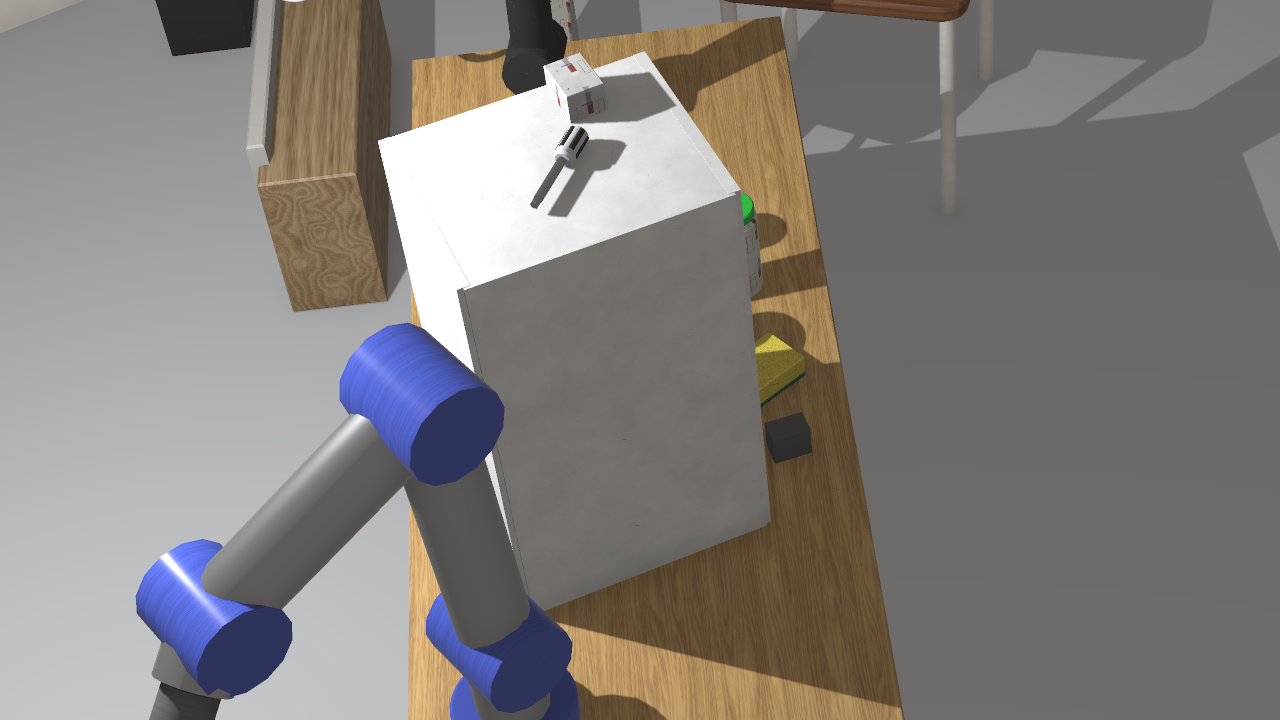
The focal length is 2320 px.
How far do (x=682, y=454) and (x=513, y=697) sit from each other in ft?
1.128

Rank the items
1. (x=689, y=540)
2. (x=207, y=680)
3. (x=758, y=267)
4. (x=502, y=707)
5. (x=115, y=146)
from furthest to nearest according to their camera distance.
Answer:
(x=115, y=146)
(x=758, y=267)
(x=689, y=540)
(x=502, y=707)
(x=207, y=680)

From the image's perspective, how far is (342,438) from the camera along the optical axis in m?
2.185

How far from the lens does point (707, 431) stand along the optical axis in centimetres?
258.5

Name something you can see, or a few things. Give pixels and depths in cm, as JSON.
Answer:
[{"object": "box", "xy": [575, 87], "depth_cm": 245.1}]

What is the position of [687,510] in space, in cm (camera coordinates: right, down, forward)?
(5.4, 17.3, 266.2)

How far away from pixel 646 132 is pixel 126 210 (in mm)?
2187

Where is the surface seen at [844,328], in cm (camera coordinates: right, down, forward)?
(35.2, -5.4, 399.2)

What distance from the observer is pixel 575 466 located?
2538 mm

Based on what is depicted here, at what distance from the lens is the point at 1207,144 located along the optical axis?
4227mm

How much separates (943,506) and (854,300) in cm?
49.3

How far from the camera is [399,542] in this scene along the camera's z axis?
3.754 m

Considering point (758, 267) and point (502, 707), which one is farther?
point (758, 267)

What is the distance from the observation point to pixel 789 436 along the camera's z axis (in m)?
2.776

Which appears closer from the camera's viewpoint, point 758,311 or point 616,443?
point 616,443

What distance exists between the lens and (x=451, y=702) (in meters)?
2.561

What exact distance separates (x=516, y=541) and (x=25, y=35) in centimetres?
265.9

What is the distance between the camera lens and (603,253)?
2.346 metres
